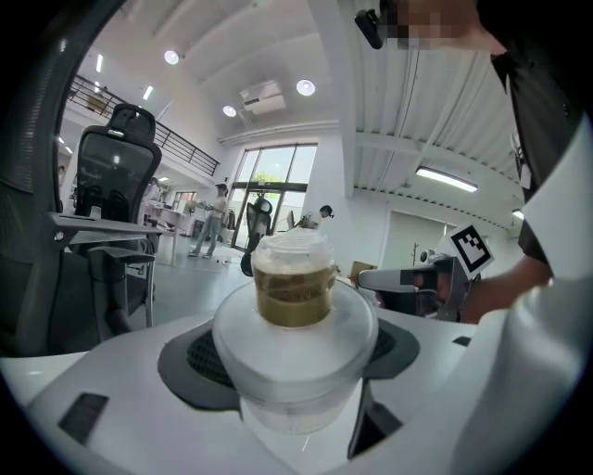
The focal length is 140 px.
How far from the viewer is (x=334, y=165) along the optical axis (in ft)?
12.42

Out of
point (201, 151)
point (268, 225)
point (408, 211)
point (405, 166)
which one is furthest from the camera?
point (201, 151)

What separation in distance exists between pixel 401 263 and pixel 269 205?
348.2 centimetres

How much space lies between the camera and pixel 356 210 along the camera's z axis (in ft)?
11.41

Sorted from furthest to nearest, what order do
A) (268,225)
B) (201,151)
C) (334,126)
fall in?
(201,151) → (334,126) → (268,225)

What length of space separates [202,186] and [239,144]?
2577 millimetres

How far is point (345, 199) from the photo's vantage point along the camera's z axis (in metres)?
3.60

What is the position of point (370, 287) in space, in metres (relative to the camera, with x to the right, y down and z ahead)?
(0.111, 0.073, 0.182)

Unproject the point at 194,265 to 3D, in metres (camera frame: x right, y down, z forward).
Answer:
(-1.609, 0.463, 1.970)

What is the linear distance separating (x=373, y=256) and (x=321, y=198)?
211.3 cm

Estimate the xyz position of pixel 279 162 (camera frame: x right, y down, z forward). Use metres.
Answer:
(-0.533, -2.788, 4.868)

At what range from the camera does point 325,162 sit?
3.89 meters

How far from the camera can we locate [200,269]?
1.92m

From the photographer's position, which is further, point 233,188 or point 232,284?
point 233,188

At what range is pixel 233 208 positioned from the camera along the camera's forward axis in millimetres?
5318

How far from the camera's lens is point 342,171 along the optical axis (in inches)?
144.80

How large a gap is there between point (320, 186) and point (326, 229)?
1.27m

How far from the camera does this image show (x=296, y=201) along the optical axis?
4.44m

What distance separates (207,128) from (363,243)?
733.4 cm

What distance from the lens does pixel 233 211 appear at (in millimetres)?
5279

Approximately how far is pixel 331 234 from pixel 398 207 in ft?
6.27

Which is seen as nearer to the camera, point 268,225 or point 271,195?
point 268,225
